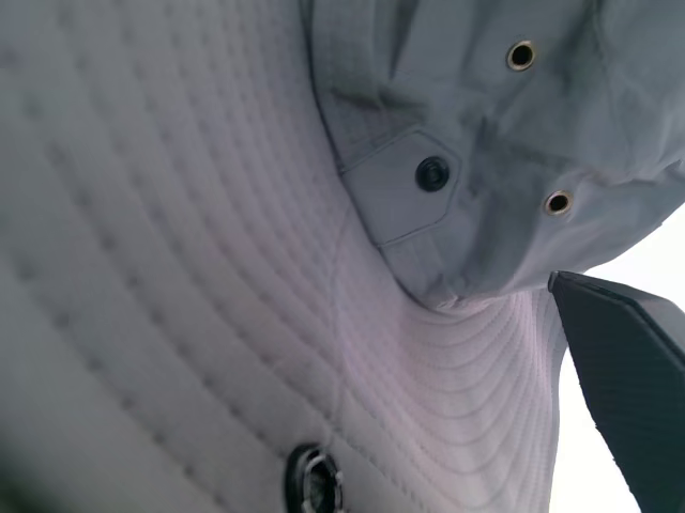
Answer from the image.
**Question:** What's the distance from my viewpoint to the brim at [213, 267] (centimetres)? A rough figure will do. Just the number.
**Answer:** 8

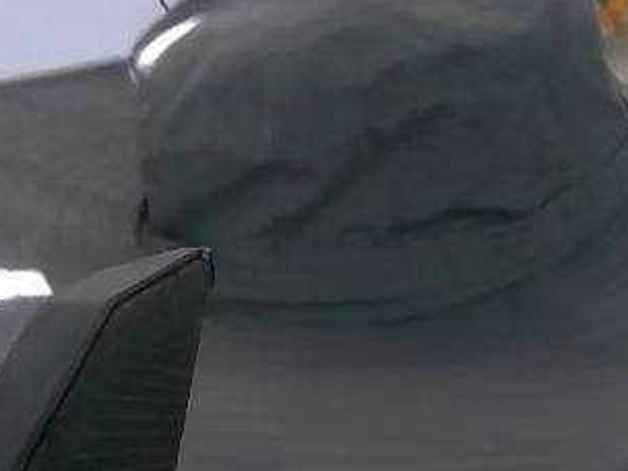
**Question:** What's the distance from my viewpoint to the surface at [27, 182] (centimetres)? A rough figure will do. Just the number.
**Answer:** 23

